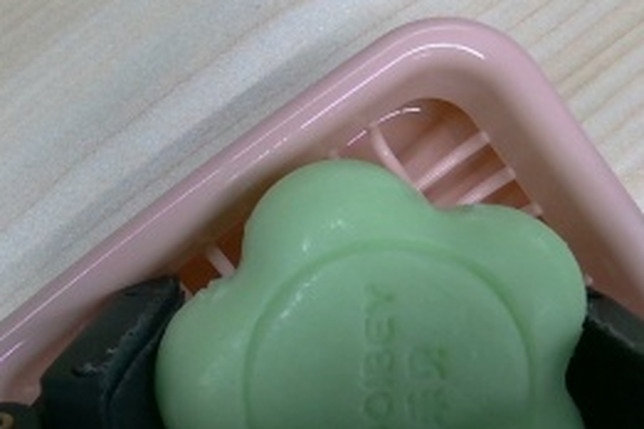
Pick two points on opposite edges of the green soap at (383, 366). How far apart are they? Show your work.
Physical size ~ 5.5 cm
Edges: (159, 366), (566, 366)
Size in pixels = 566 - 159 = 407 px
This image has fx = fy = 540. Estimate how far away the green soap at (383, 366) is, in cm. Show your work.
Distance = focal length * physical size / size in pixels = 540 * 5.5 / 407 = 7.3 cm
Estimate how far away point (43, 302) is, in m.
0.093
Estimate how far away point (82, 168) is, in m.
0.121
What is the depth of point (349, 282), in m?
0.068
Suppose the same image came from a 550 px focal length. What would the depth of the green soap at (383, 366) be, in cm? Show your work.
Distance = focal length * physical size / size in pixels = 550 * 5.5 / 407 = 7.4 cm
